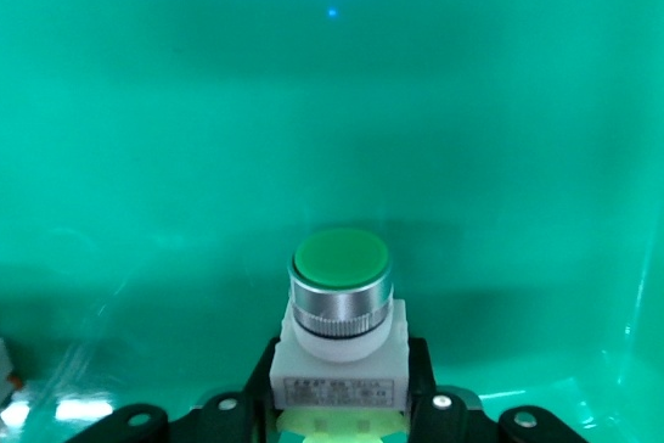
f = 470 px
Across, is the green button bigger than 1 cm? (yes/no)
Yes.
